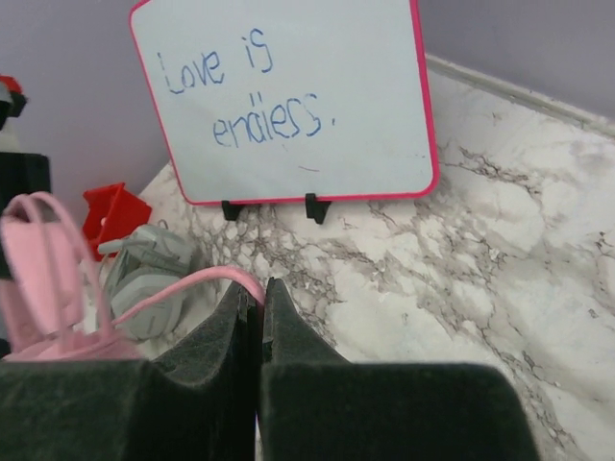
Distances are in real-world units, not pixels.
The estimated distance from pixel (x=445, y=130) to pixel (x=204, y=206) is 0.389 meters.
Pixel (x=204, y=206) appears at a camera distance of 0.685 meters.
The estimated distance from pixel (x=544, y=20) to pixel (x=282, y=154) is 0.291 meters.
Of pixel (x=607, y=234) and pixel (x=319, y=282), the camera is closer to pixel (x=607, y=234).
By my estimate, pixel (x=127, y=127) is 0.791 meters from the camera.
